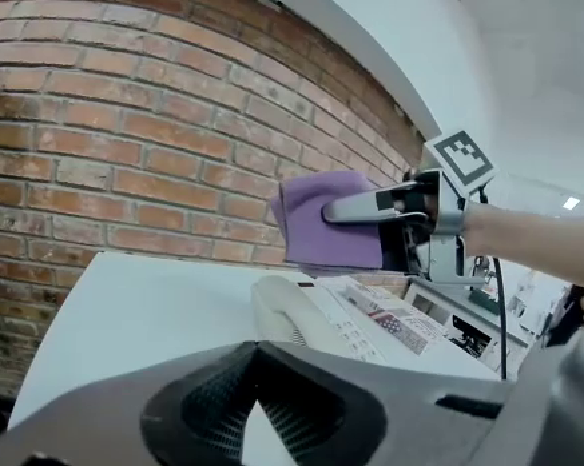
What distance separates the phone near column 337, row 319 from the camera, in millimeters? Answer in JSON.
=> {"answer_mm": 300}
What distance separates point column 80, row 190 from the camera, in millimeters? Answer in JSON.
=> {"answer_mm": 263}
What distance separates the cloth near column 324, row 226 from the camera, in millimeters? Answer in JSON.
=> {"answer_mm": 236}
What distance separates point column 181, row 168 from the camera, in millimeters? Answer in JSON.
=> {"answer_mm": 376}
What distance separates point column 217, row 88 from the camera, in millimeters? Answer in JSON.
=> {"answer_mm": 370}
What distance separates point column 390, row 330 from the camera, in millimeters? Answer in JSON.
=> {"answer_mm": 424}
